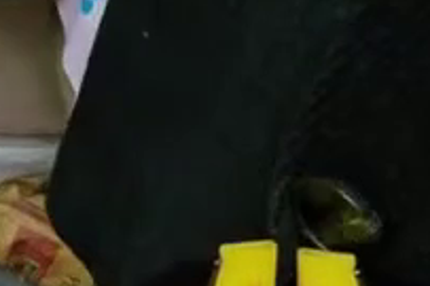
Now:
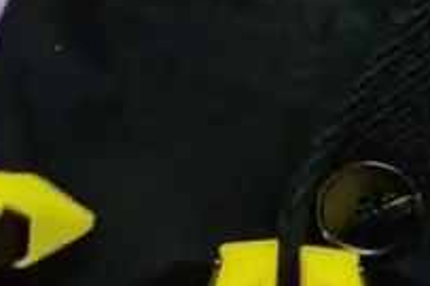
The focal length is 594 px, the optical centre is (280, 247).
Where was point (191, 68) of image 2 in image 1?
[223, 58]
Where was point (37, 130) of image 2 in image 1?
[133, 114]
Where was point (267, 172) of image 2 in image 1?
[266, 166]
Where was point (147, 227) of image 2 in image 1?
[192, 209]
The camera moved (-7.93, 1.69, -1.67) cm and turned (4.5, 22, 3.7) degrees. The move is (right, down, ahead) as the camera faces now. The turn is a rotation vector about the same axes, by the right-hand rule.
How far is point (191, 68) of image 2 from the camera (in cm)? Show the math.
In image 1: (223, 58)
Lens distortion: too large to triangulate
Depth ≈ 23.1 cm
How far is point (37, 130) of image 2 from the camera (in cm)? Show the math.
In image 1: (133, 114)
Lens distortion: too large to triangulate
Depth ≈ 29.1 cm
